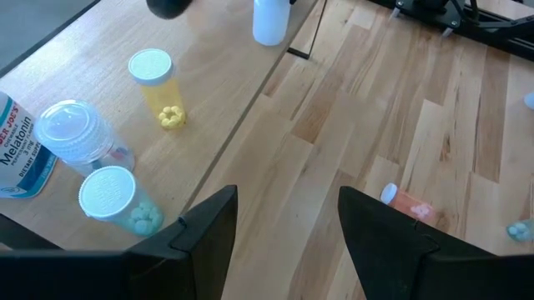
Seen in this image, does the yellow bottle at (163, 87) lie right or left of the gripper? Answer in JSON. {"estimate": "left"}
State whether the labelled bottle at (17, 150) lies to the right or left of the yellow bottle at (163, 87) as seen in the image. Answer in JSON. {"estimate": "left"}
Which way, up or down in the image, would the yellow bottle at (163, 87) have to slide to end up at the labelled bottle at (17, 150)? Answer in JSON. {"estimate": "down"}
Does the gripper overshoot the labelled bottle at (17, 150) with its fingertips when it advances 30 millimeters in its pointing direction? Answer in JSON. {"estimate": false}
